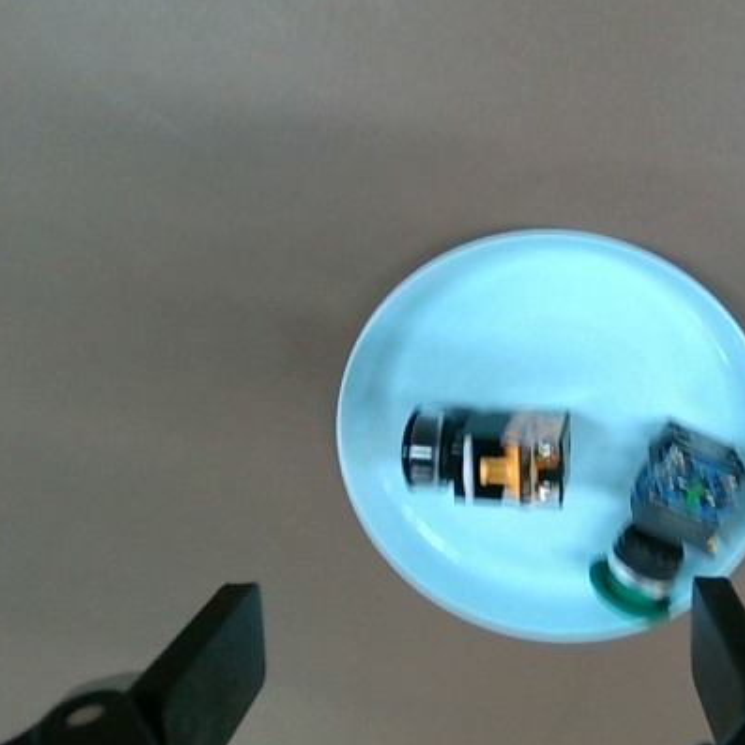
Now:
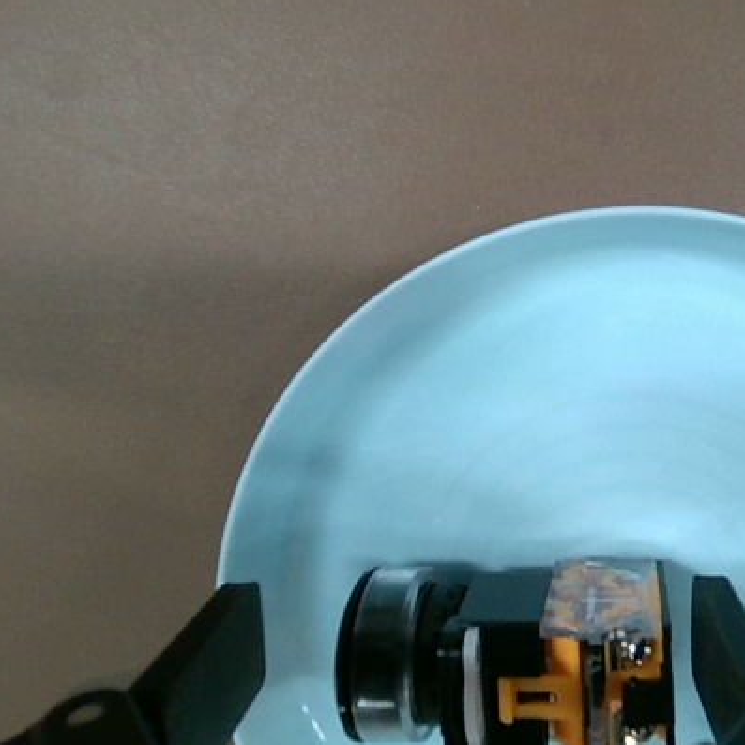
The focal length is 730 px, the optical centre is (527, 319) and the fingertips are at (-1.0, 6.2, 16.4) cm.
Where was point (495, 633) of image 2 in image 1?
[479, 441]
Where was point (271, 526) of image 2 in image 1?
[364, 385]
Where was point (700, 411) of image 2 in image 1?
[592, 333]
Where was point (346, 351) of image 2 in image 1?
[402, 297]
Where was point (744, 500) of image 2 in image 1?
[613, 379]
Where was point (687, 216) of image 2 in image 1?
[587, 235]
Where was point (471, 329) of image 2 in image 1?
[470, 284]
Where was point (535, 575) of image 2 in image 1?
[502, 414]
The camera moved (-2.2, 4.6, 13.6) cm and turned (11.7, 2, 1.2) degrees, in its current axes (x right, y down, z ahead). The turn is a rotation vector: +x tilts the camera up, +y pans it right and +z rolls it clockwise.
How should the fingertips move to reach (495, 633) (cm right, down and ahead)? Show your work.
In image 1: (479, 441)
Lens distortion: small
Without the rotation = (479, 441) rotated by (-11.7, -2, -1.2) degrees = (454, 604)
Parallax in x = 454 − 495 = -41 px
Pixels from centre = 454 − 527 = -73 px
Depth = (focal length × move right − pixels from centre × move ahead) ÷ parallax = (730 × (-2.2) − (-73) × 13.6) ÷ (-41) = (-1606 − (-992.8)) ÷ (-41) = -613.2 ÷ (-41) = 15.0 cm
Right of the camera = (x − centre x) × depth ÷ focal length = (495 − 527) × 15.0 ÷ 730 = -0.7 cm
Down from the camera = (y − centre y) × depth ÷ focal length = (633 − 319) × 15.0 ÷ 730 = 6.5 cm
From the fingertips = (right, down, depth) − fingertips = (-0.7, 6.5, 15.0) − (-1.0, 6.2, 16.4) = (0.3, 0.3, -1.4) cm
Between the fingers? yes
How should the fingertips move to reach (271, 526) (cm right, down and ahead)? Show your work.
In image 1: (364, 385)
Lens distortion: small
Without the rotation = (364, 385) rotated by (-11.7, -2, -1.2) degrees = (333, 546)
Parallax in x = 333 − 271 = 62 px
Pixels from centre = 333 − 527 = -194 px
Depth = (focal length × move right − pixels from centre × move ahead) ÷ parallax = (730 × (-2.2) − (-194) × 13.6) ÷ 62 = (-1606 − (-2638.4)) ÷ 62 = 1032.4 ÷ 62 = 16.7 cm
Right of the camera = (x − centre x) × depth ÷ focal length = (271 − 527) × 16.7 ÷ 730 = -5.9 cm
Down from the camera = (y − centre y) × depth ÷ focal length = (526 − 319) × 16.7 ÷ 730 = 4.7 cm
From the fingertips = (right, down, depth) − fingertips = (-5.9, 4.7, 16.7) − (-1.0, 6.2, 16.4) = (-4.9, -1.5, 0.3) cm
Between the fingers? maybe
